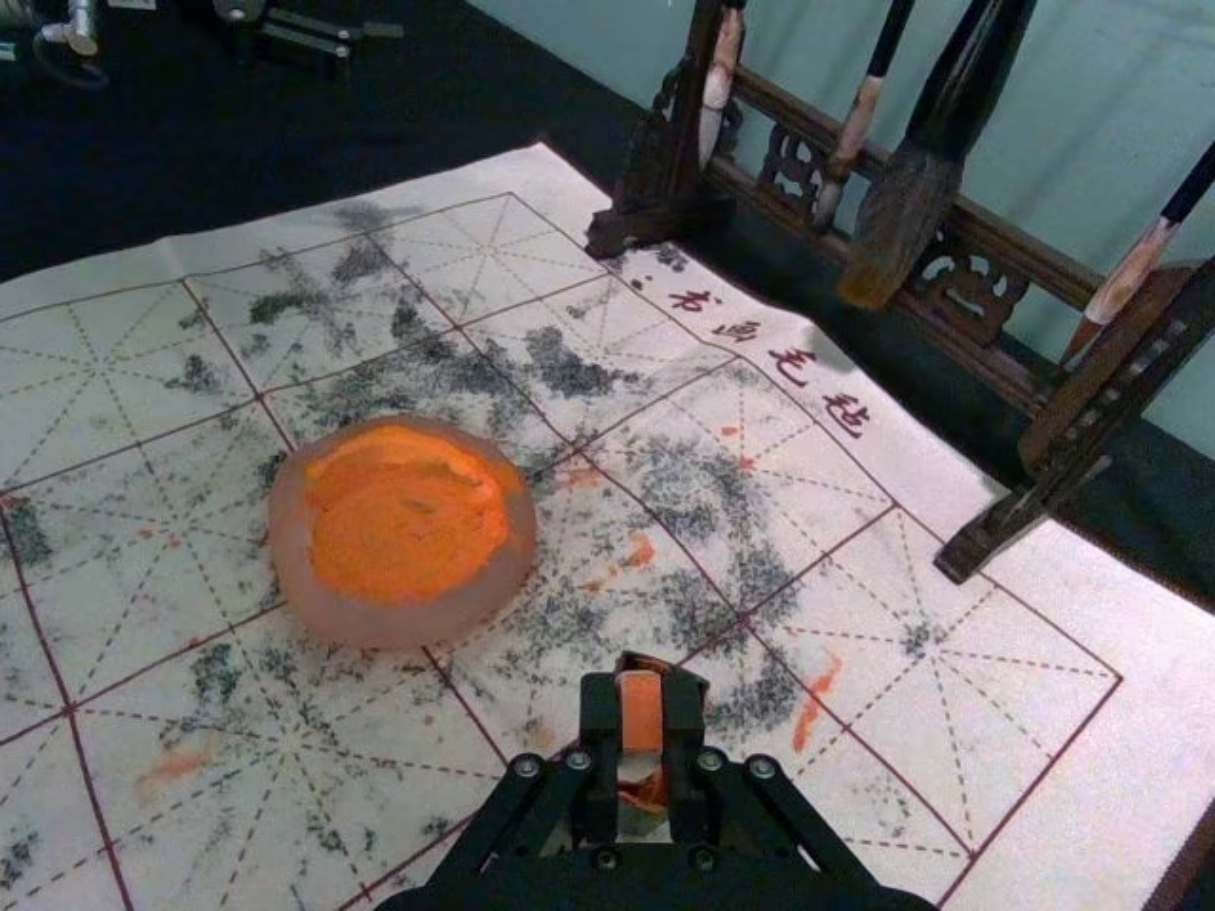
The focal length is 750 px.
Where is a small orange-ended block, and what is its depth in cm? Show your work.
Location: (638, 684)
Edges: (638, 670), (645, 751)
Span in the image = sqrt((645 - 638)**2 + (751 - 670)**2) = 81 px
True span ~ 1.6 cm
Depth = focal length * true span / span in the image = 750 * 1.6 / 81 = 14.8 cm
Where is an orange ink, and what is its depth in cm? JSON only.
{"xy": [824, 682], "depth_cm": 25.9}
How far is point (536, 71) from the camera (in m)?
0.597
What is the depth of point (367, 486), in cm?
28.1
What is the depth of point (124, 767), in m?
0.218
